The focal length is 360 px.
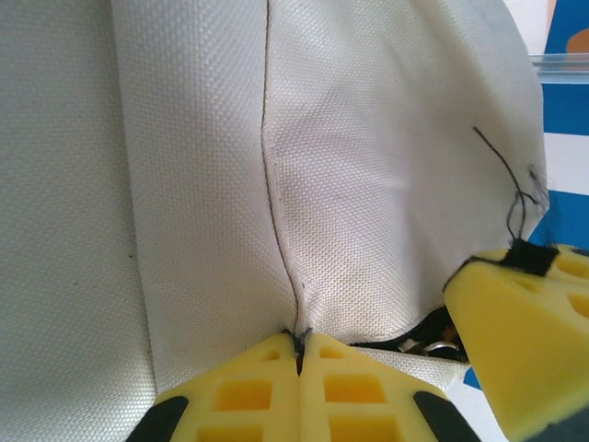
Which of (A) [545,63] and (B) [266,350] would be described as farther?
(A) [545,63]

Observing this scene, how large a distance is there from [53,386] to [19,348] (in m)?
0.012

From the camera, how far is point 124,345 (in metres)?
0.087

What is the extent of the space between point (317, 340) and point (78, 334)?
55 millimetres

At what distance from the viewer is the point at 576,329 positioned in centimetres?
7.5

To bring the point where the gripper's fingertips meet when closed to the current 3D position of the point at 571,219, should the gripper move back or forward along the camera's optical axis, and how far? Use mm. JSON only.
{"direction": "forward", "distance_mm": 584}

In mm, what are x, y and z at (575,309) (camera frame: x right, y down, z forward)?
(65, 21, 84)

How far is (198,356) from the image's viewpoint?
0.310 feet

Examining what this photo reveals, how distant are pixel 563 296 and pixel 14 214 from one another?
12.1 cm

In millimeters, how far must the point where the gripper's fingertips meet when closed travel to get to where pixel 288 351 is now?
14

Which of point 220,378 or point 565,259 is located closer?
point 220,378

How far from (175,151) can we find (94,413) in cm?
6.6

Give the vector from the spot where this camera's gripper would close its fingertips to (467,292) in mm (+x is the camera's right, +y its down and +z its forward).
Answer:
(44, -15, 3)

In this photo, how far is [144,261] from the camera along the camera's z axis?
8.7cm

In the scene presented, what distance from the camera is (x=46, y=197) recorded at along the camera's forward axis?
74mm

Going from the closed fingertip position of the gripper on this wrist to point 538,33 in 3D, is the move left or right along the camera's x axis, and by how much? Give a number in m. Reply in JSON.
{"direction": "right", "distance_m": 0.428}

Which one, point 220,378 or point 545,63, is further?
point 545,63

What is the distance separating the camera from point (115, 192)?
0.081 m

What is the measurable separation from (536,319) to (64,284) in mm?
106

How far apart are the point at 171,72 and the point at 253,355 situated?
0.205 feet

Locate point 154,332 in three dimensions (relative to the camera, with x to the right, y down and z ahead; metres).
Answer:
(-0.035, 0.028, 0.090)

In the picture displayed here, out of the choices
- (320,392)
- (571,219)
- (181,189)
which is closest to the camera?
(320,392)

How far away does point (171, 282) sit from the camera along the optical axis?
0.090m

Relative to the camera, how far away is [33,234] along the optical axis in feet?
0.245

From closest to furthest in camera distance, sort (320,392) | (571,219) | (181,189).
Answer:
(320,392)
(181,189)
(571,219)

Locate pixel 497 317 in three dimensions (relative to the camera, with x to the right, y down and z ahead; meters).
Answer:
(0.050, 0.024, 0.089)

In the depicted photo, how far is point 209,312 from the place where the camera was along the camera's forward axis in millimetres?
94
